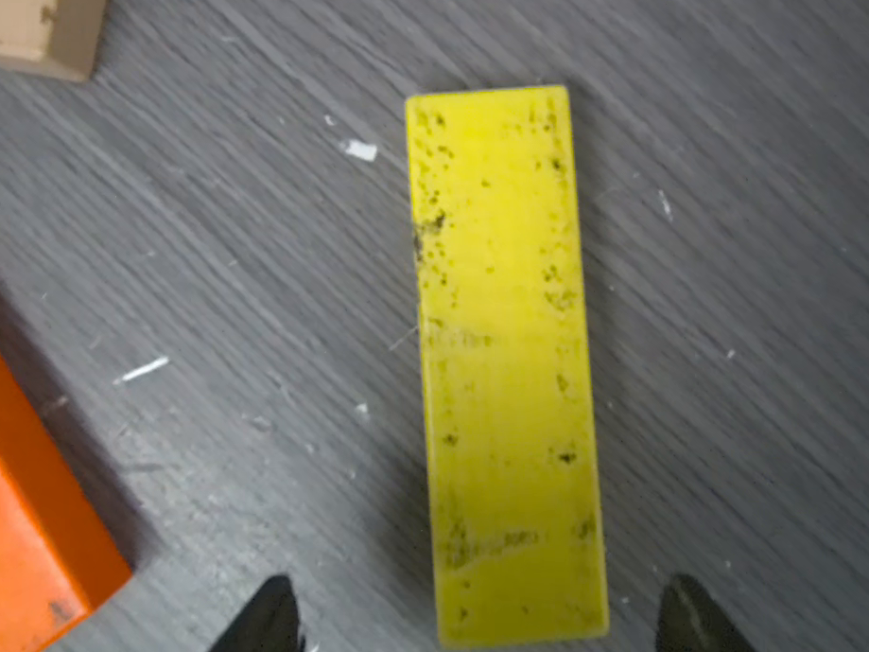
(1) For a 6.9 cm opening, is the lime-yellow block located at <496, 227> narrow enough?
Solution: yes
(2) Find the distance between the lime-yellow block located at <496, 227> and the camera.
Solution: ~11.1 cm
